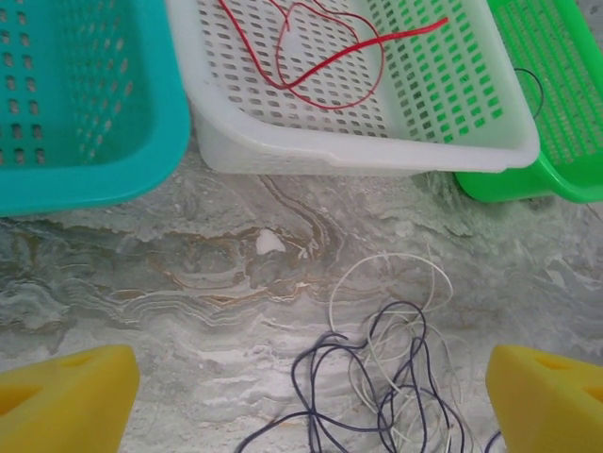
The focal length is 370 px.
[request] For this image, is the surface at (466, 321) less than 700 millimeters away from the camera? Return a boolean.
[reply] True
[request] Is the surface at (344, 230) out past 400 millimeters from the camera? Return a boolean.
[reply] False
[request] Compared with the surface at (577, 196), is the surface at (177, 413) farther from the camera? Return a boolean.
[reply] False
[request] What's the z-distance of the surface at (267, 209) from the camera, in millimetres?
[reply] 263 millimeters
[request] What's the extra depth of the surface at (230, 299) beyond the surface at (297, 154), in millimetres?
[reply] 70 millimeters
[request] Give the 3D distance separating the surface at (297, 154) and the surface at (230, 299). Give it in millimetres.
[reply] 112 millimeters
[request] Taking depth into account, what's the distance between the surface at (577, 196) and the surface at (267, 209), in millimetres?
[reply] 251 millimeters
